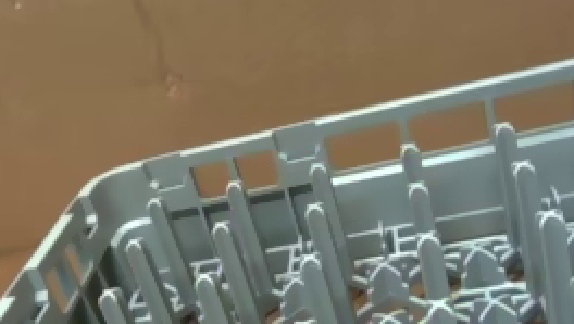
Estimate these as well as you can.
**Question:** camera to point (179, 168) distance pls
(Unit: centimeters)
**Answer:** ~48.8 cm

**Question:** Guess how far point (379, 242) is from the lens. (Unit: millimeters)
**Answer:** ~477 mm

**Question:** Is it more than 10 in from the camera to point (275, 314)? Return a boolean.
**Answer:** true

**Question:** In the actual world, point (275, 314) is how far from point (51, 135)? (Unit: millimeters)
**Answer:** ~296 mm

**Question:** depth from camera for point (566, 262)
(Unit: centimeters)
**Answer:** ~32.3 cm

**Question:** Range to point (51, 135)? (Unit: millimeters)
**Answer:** ~629 mm

